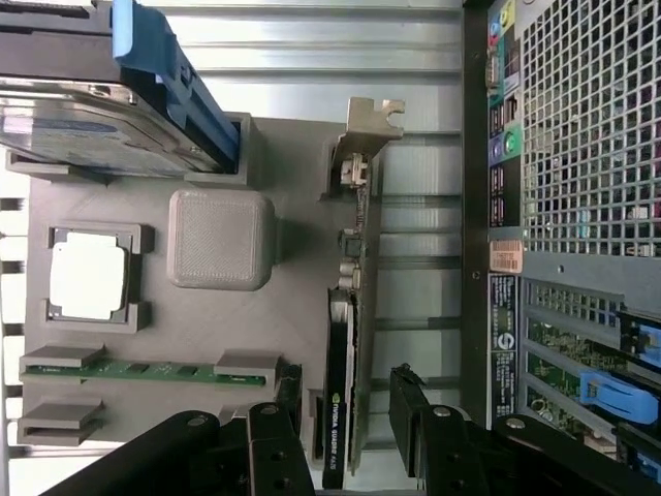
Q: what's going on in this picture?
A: a robot gripper is reaching over a grey holder with computer parts in it, including a hard drive, a processor, a memory stick and a graphics card, next to a computer case.
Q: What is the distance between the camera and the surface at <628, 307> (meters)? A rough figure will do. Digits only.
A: 0.14
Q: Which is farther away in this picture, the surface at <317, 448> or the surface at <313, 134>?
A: surface at <313, 134>
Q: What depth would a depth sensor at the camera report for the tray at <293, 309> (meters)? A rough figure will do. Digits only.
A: 0.26
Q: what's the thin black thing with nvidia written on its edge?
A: it's an nvidia quadro graphics card.
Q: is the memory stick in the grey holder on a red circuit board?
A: no, its circuit board is green.
